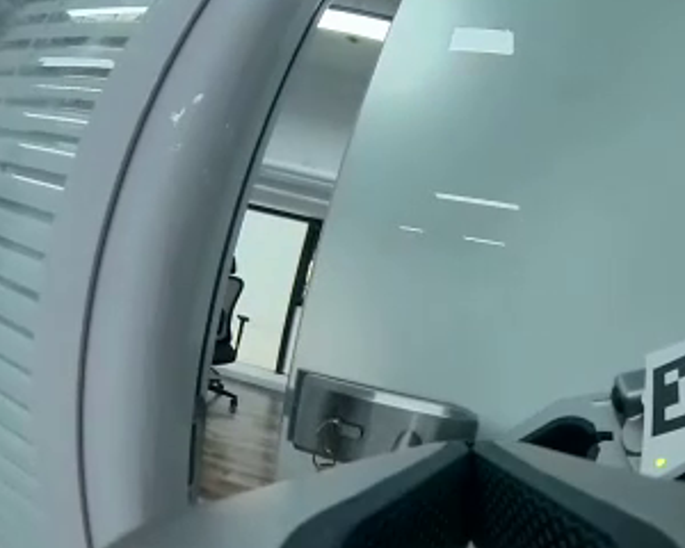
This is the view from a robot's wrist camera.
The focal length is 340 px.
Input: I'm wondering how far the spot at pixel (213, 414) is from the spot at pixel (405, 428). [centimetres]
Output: 256.8
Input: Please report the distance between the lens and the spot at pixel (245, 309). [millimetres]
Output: 3586
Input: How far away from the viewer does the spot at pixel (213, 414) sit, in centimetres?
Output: 248.7
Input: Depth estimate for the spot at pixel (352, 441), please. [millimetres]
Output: 301
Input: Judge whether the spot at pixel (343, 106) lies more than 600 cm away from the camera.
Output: no
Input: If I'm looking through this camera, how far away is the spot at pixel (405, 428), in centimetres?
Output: 29.0
